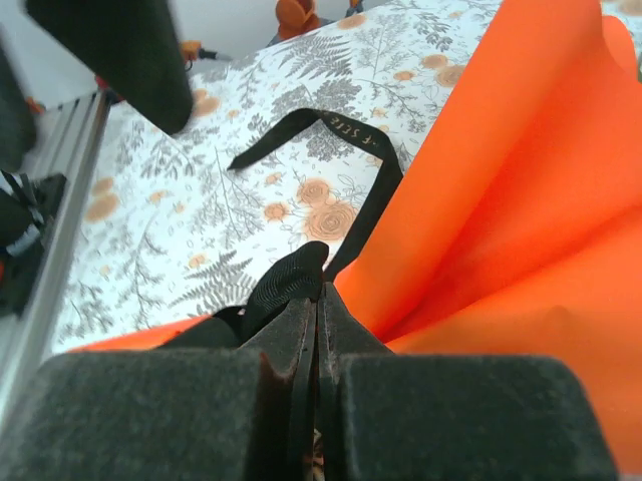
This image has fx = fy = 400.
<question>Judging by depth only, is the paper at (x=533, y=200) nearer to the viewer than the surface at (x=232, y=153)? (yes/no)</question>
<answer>yes</answer>
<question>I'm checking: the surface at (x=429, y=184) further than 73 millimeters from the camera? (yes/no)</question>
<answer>yes</answer>
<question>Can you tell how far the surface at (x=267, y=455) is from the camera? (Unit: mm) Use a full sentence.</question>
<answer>The estimated depth of the surface at (x=267, y=455) from the camera is 44 millimeters.</answer>
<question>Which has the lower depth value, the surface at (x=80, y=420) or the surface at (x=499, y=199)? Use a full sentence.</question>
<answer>Of the two, the surface at (x=80, y=420) and the surface at (x=499, y=199), the one nearest the camera is the surface at (x=80, y=420).</answer>
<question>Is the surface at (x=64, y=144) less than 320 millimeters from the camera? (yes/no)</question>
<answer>no</answer>
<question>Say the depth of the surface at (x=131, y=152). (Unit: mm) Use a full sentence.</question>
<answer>Measured from the camera, the surface at (x=131, y=152) is 485 millimeters away.</answer>
